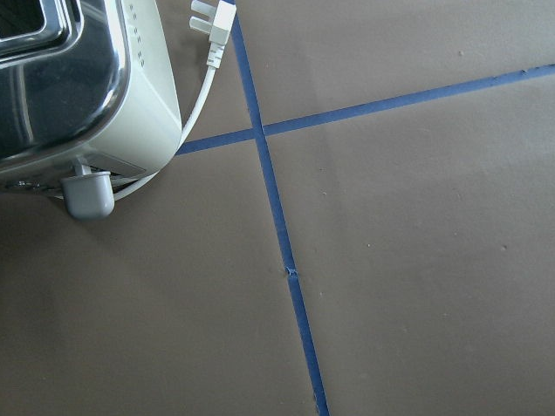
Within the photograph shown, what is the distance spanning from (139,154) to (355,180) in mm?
198

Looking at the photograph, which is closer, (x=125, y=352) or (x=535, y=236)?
(x=125, y=352)

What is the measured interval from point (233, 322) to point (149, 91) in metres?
0.219

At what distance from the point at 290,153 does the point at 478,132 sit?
0.182m

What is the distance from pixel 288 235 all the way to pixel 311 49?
17.5cm

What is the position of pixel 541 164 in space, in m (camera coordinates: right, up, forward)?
(0.256, 0.042, 0.392)

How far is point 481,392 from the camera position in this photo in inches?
15.07

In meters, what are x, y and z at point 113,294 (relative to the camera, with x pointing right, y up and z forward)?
(-0.147, -0.077, 0.363)

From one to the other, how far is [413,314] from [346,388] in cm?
9.3

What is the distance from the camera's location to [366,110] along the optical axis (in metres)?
0.382

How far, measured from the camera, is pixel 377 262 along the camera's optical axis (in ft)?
1.246

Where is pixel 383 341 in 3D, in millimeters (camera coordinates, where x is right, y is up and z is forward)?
(99, -125, 378)

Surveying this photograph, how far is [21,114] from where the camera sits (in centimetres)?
18.6

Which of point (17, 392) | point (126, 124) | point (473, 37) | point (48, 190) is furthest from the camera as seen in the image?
point (473, 37)

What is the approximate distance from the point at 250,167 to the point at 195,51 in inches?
4.58

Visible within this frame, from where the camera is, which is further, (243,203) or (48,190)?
(243,203)

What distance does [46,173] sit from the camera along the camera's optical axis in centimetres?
22.9

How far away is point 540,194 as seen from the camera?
1.283 ft

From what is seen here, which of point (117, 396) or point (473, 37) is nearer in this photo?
point (117, 396)

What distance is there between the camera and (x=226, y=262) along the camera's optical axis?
0.371 metres

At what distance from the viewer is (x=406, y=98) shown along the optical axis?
0.385m

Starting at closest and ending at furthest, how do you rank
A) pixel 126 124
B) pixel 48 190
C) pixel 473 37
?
pixel 126 124
pixel 48 190
pixel 473 37

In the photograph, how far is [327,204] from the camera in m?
0.378
